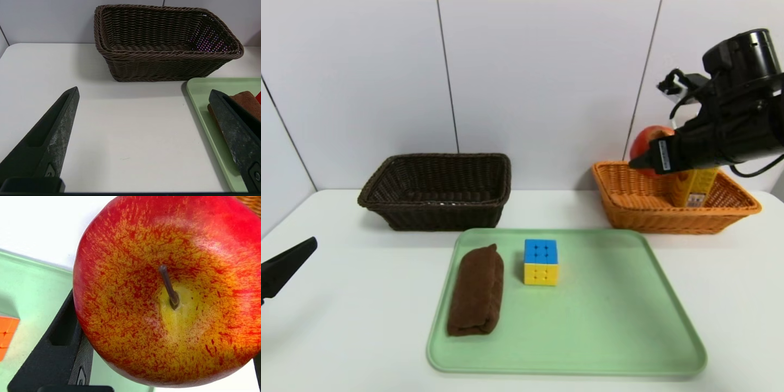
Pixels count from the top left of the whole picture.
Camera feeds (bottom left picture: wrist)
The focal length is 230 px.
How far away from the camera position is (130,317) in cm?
7.4

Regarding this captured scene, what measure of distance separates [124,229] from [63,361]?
45mm

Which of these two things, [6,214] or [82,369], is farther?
[6,214]

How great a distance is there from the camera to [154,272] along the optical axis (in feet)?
0.226

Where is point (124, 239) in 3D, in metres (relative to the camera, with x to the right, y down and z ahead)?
(-0.002, -0.016, 0.067)

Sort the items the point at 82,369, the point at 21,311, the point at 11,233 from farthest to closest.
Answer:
the point at 11,233, the point at 21,311, the point at 82,369

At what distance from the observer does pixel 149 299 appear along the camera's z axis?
0.236ft

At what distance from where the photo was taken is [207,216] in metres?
0.063

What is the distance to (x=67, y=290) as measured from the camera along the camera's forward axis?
31.0 centimetres

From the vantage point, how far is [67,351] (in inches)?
3.05

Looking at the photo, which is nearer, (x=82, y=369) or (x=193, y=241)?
(x=193, y=241)

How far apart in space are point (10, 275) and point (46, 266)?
5.4 cm

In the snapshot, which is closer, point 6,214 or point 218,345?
point 218,345

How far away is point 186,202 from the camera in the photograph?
6.4 centimetres

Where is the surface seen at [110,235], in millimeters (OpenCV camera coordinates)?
(-6, -17, 69)

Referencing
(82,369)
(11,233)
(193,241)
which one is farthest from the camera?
(11,233)

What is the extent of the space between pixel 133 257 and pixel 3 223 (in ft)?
1.091

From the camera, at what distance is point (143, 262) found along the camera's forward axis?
0.068m

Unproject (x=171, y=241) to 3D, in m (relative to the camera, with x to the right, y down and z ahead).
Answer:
(0.012, -0.015, 0.065)

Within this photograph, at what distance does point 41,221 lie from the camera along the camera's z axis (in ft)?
1.089

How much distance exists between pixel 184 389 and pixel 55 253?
9.63 inches

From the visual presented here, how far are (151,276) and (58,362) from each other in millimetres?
39
